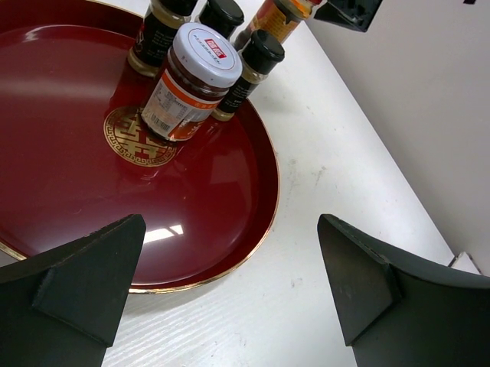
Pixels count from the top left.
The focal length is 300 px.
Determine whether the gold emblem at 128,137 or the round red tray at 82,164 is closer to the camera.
the round red tray

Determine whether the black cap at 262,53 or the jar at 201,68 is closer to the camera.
the jar

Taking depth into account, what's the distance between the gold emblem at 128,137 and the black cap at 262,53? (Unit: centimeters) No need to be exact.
15 cm

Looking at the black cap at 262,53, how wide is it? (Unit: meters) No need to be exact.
0.04 m

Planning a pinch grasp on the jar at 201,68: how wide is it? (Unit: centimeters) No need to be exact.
5 cm

